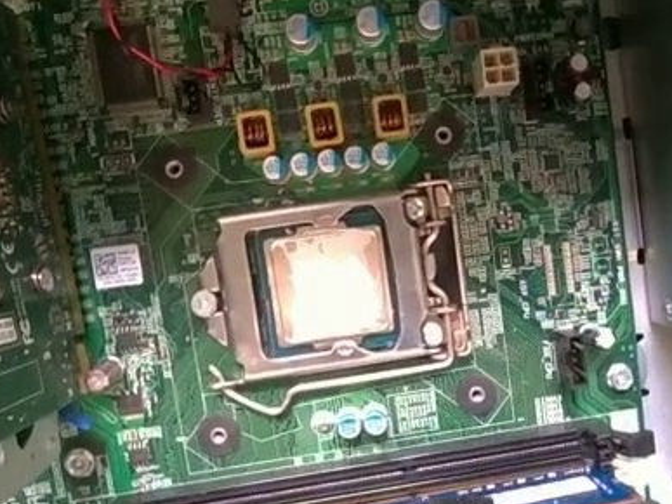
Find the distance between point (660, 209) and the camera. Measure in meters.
0.190 m

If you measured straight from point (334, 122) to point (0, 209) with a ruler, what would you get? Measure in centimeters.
8.3 cm

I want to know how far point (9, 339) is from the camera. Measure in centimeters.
15.2 cm

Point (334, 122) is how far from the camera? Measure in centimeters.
18.9 cm

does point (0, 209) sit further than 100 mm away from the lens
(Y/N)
Y

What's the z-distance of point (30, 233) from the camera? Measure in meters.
0.172 m

